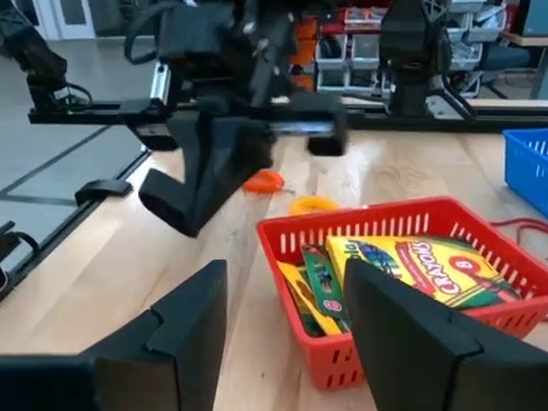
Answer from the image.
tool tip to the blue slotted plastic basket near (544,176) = 36 centimeters
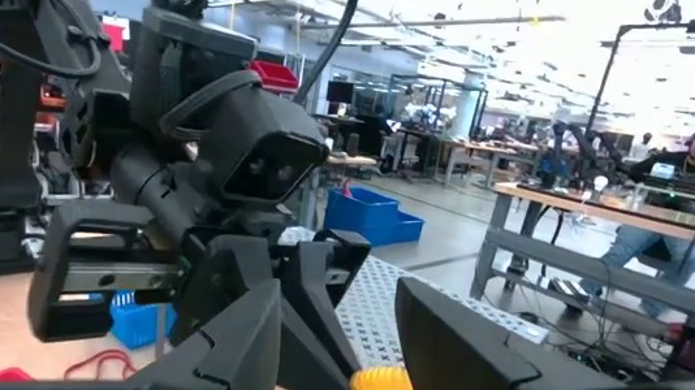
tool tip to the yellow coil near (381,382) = 7 centimeters
